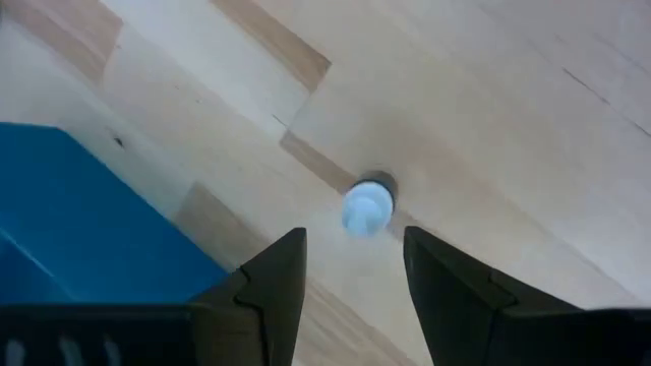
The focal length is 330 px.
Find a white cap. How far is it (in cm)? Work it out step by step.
Pixel: (367, 198)
Edge pixels: (367, 181), (367, 236)
Size in the image = 236 - 181 = 55 px
Real size ~ 2.0 cm
Depth = focal length * real size / size in the image = 330 * 2.0 / 55 = 12.0 cm
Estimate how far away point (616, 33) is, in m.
0.11
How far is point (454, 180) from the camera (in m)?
0.13
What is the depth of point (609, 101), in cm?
11.3
